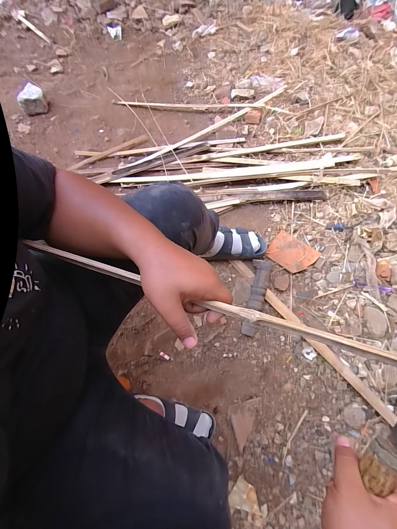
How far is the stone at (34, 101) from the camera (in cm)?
111.4
